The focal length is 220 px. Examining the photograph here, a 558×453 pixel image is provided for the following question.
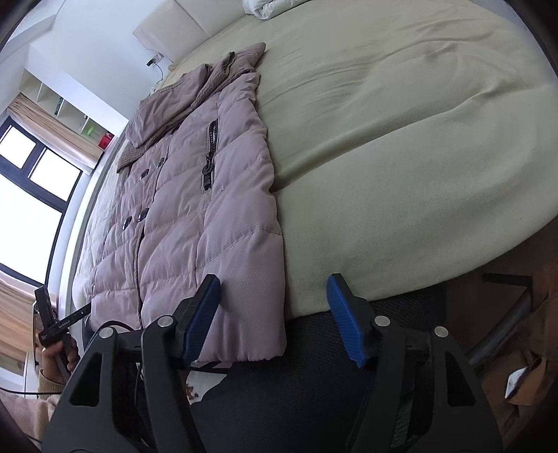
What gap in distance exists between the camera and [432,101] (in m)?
0.141

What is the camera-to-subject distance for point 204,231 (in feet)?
0.679

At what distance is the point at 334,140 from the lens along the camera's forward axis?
0.611 ft

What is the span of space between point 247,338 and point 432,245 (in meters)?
0.120

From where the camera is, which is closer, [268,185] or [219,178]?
[268,185]

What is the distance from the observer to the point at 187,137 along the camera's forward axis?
34.2 centimetres

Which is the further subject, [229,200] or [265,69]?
[265,69]

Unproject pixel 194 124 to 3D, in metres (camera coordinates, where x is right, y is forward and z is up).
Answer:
(-0.148, 0.347, 0.188)

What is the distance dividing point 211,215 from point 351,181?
5.11 inches

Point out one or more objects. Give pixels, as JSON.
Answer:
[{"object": "brown bag", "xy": [523, 362]}]

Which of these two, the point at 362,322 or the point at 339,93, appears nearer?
the point at 362,322

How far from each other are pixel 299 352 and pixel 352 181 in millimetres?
125

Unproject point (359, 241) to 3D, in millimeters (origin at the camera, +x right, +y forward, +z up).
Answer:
(52, 127, -9)

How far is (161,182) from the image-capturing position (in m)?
0.310

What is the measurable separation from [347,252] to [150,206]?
29.1 cm

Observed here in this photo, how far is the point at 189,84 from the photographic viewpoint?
1.330 ft

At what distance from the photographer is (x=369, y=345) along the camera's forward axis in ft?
0.206

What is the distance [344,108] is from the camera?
0.200m
